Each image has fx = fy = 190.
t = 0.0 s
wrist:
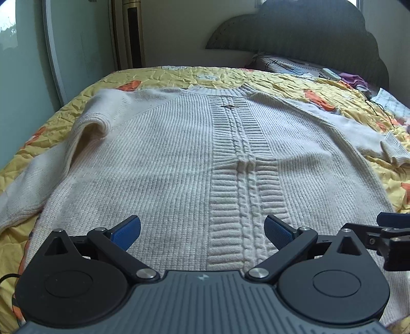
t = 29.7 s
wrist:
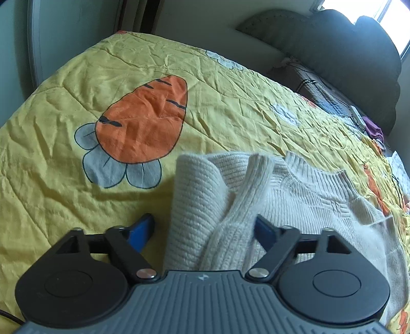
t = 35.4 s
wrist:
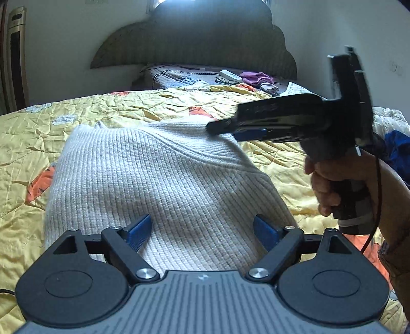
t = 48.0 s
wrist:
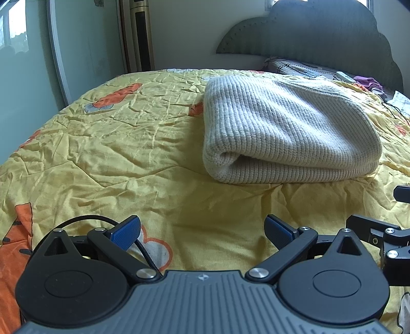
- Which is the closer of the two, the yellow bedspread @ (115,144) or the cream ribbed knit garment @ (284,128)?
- the cream ribbed knit garment
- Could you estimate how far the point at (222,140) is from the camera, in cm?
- 16 cm
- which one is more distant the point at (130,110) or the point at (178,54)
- the point at (178,54)
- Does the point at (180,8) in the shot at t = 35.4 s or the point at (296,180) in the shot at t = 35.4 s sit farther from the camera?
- the point at (180,8) in the shot at t = 35.4 s
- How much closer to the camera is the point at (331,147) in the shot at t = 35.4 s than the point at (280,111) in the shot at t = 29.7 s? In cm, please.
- 22 cm
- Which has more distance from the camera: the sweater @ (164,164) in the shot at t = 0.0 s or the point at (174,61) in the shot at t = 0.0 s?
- the point at (174,61) in the shot at t = 0.0 s
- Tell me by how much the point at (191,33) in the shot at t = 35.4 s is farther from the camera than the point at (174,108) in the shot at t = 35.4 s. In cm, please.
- 68 cm
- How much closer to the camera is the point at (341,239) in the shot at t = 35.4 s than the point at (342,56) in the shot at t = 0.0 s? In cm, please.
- 111 cm
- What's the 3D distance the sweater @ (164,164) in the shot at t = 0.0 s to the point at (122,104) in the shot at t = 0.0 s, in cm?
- 20 cm
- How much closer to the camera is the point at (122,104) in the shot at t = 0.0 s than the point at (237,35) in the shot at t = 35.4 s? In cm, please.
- 98 cm
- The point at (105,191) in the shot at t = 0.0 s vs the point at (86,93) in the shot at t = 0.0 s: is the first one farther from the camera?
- no
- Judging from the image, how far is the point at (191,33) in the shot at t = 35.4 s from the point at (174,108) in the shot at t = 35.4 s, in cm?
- 110 cm
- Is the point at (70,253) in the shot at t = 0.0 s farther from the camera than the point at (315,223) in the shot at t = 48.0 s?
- no
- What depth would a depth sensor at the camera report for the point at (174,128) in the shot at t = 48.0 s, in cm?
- 30 cm
